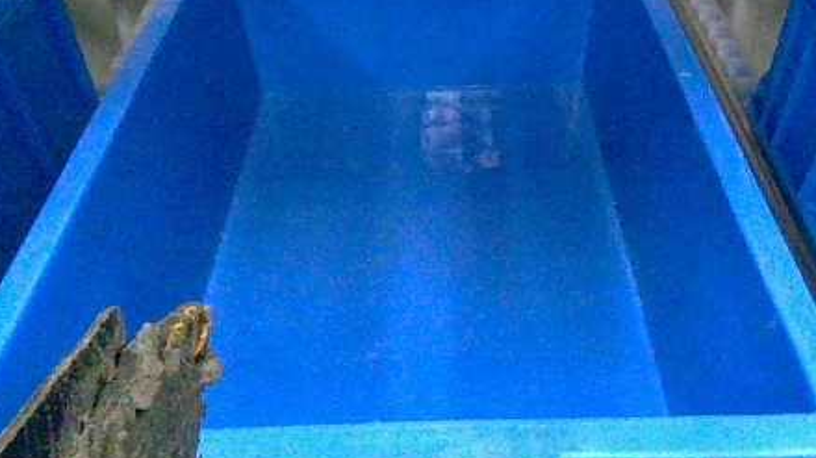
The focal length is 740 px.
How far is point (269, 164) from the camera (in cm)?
66.4
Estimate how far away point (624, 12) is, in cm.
59.5
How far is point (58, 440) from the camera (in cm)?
7.5
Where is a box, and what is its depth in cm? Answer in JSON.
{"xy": [518, 453], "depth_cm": 26.1}
